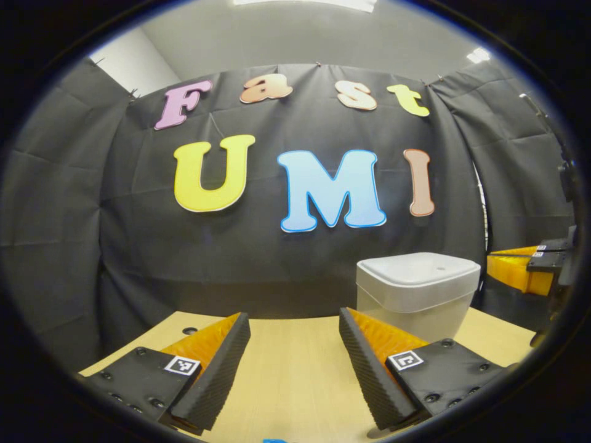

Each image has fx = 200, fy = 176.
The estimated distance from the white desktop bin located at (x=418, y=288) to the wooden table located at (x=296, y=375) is 38 cm.
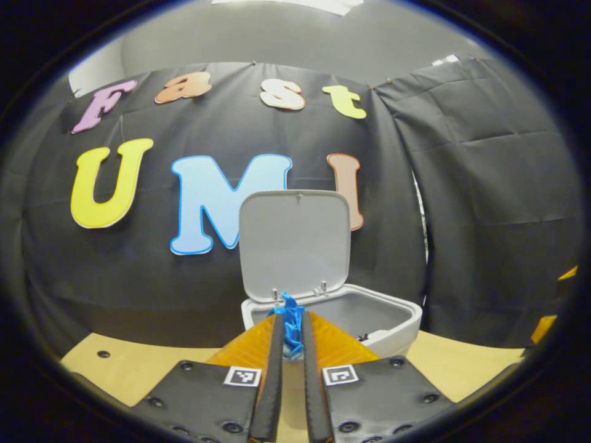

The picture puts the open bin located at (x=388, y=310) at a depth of 22 cm.
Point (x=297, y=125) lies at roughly 70 cm from the camera.
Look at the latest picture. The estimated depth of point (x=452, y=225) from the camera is 57 cm.
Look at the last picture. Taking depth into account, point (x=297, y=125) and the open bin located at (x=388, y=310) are 76 cm apart.
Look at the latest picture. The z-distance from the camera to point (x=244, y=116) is 61 cm.
